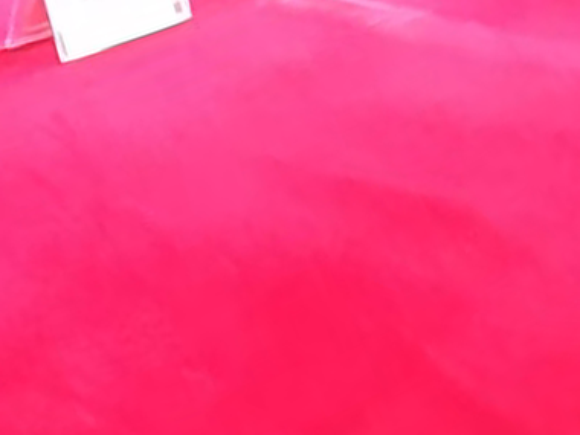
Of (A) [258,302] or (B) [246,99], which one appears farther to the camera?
(B) [246,99]

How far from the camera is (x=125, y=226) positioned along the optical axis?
0.77 metres

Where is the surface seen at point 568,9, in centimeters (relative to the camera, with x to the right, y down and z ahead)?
(39.5, -29.6, 151.6)

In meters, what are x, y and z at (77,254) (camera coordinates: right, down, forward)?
(-0.137, 0.024, 0.731)

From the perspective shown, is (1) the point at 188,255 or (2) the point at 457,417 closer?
(2) the point at 457,417

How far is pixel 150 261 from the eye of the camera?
2.375 ft

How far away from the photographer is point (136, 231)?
0.76 metres

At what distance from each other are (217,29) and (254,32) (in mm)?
42

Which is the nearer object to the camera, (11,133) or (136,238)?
(136,238)

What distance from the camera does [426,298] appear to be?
0.71 metres

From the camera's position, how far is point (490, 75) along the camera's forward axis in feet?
3.87

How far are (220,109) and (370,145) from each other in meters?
0.15

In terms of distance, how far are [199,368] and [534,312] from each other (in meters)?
0.23

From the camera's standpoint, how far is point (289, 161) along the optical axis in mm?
898

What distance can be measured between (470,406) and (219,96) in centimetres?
51.1

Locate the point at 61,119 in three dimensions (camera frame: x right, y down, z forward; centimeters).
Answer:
(-19.3, -8.4, 96.1)

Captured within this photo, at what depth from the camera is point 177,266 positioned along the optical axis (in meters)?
0.72

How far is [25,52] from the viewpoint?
110.0cm

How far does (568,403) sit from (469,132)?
44.4 cm

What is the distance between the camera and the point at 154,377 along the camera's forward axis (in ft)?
1.99

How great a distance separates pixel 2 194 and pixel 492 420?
1.373 feet

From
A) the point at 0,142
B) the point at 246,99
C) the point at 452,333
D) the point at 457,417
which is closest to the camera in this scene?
the point at 457,417

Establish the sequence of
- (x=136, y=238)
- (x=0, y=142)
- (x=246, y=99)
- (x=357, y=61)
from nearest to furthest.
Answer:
(x=136, y=238) → (x=0, y=142) → (x=246, y=99) → (x=357, y=61)
